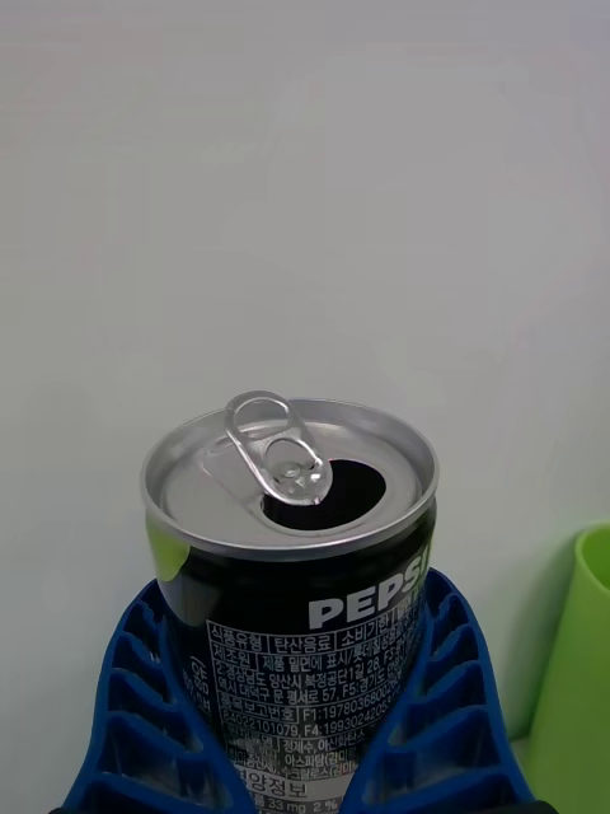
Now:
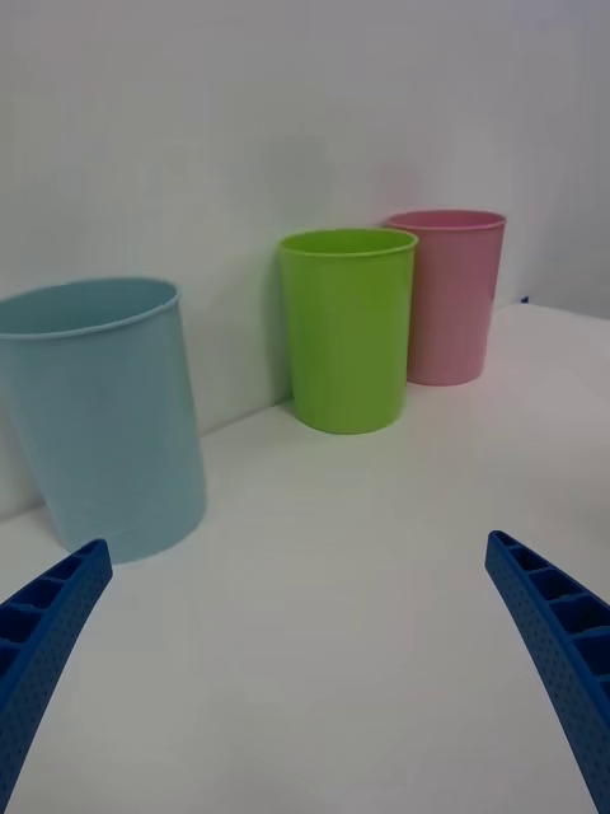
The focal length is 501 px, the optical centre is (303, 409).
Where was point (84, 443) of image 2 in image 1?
out of view
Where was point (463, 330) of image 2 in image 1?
out of view
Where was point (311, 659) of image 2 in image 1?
out of view
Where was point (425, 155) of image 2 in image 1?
out of view
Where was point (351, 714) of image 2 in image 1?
out of view
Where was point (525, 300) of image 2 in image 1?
out of view
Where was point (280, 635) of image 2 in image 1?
out of view
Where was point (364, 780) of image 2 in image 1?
out of view
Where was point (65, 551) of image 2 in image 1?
out of view
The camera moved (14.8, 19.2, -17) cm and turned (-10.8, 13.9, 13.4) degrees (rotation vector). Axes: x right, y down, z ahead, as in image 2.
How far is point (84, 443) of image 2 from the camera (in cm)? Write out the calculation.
Match in image 1: out of view, so can't triangulate
Depth by eye ≈ 38.8 cm
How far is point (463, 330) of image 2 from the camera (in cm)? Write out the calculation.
Match in image 1: out of view, so can't triangulate
Depth by eye ≈ 69.2 cm
